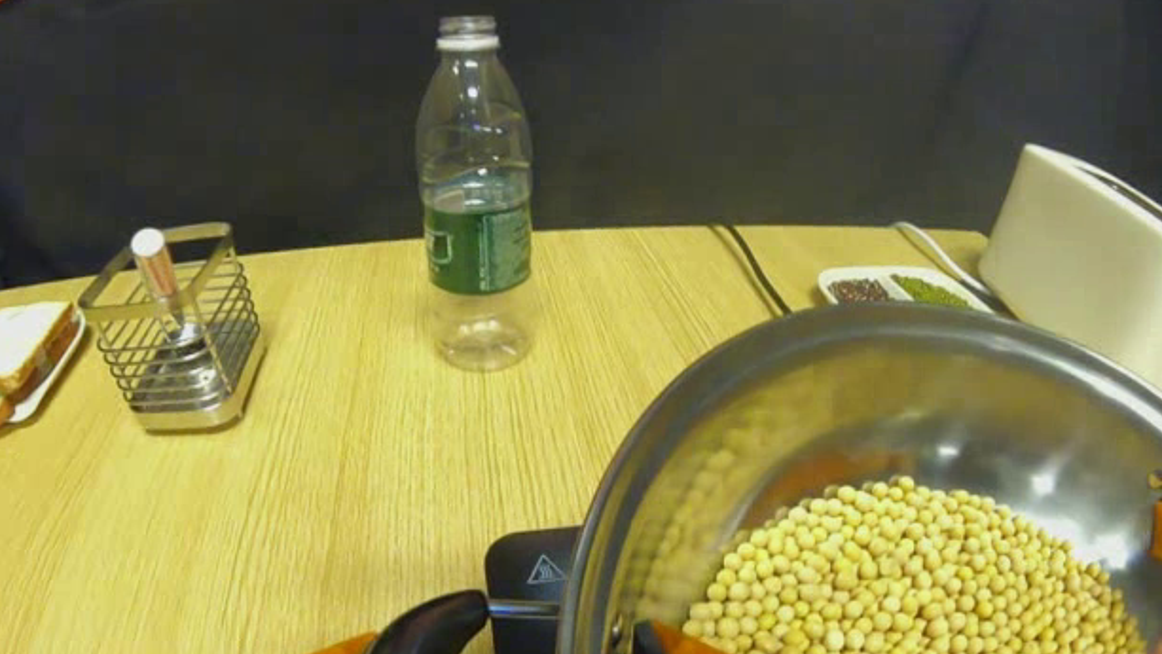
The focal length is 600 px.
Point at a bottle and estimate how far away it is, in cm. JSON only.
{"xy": [472, 118], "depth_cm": 29.0}
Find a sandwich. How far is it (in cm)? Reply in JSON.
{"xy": [0, 359], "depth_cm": 32.7}
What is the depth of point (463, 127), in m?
0.29
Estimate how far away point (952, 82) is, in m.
0.46
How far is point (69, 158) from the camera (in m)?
0.49
